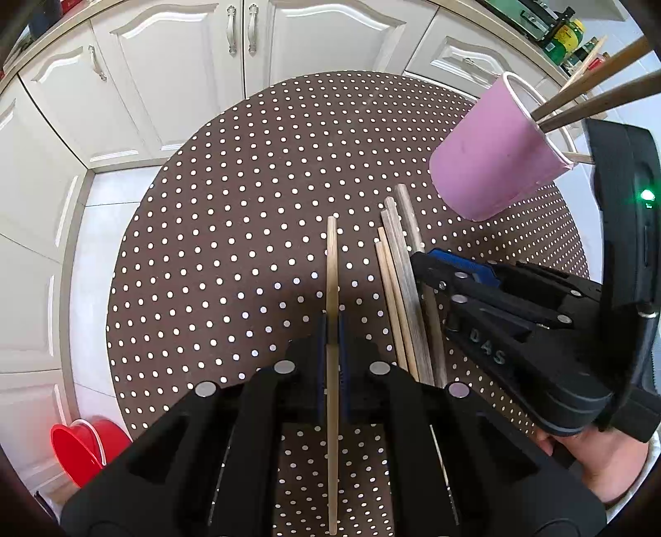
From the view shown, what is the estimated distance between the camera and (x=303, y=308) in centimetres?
15.1

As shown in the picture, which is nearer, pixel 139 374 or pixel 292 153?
pixel 139 374

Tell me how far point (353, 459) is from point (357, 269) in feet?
0.433

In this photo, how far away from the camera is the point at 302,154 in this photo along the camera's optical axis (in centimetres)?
17.9

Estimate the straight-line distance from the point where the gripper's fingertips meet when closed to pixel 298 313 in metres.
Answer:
0.028

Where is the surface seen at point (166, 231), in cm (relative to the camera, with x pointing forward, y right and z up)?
(14.5, -11.1, 1.6)

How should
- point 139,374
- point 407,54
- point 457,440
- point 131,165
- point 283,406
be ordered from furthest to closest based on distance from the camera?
point 131,165 > point 407,54 > point 139,374 > point 283,406 > point 457,440

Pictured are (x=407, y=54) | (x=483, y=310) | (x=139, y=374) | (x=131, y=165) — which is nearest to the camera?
(x=483, y=310)

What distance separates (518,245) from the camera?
8.05 inches

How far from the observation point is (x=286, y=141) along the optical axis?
18.0 centimetres

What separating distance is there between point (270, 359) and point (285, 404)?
0.252 ft

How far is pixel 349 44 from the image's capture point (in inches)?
17.27

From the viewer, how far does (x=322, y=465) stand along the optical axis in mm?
125

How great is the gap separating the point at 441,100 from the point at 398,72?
403mm

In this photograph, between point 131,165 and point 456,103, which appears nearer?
point 456,103

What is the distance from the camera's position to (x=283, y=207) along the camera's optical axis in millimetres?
165

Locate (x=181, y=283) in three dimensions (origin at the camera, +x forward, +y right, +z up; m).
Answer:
(0.140, -0.094, -0.018)

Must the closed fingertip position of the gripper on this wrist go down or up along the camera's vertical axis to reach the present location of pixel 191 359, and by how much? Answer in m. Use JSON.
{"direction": "down", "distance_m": 0.029}

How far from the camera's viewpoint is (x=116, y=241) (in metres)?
0.725

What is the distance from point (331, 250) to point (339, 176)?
5.9 centimetres

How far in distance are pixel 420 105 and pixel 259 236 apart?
21.6 cm

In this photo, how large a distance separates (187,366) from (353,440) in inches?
4.51

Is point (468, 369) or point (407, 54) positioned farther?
point (407, 54)

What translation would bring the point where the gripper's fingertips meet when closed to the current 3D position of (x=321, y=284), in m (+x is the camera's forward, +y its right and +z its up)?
(0.026, -0.006, 0.017)

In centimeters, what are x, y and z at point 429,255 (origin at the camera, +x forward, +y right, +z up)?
(16.2, 6.5, 0.0)

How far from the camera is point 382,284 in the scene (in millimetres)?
165

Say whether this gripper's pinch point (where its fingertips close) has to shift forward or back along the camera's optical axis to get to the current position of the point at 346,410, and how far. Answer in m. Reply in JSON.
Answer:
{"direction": "back", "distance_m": 0.066}
